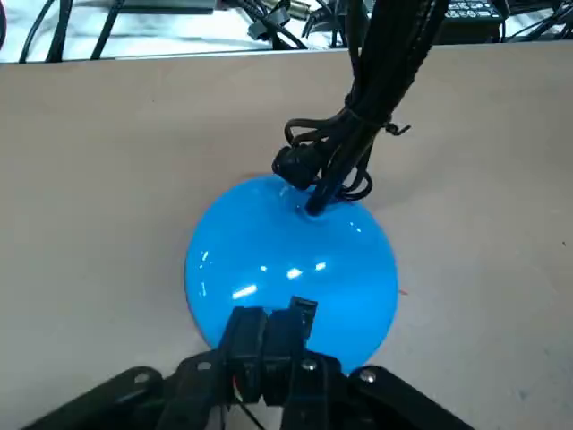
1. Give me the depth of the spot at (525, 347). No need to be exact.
10 inches from the camera.
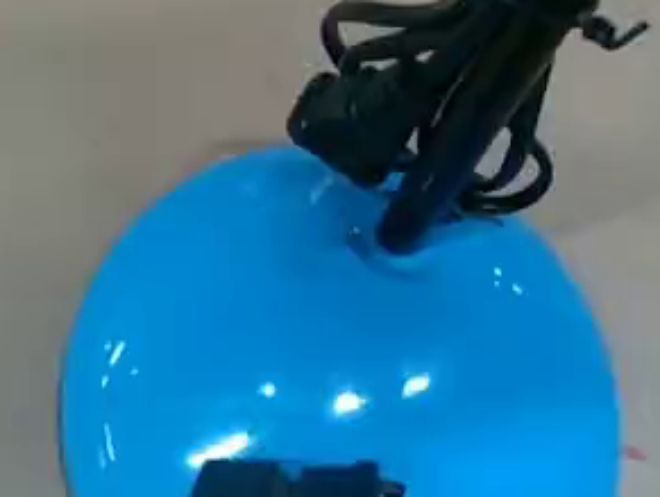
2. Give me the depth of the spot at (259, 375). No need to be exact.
8 inches from the camera.
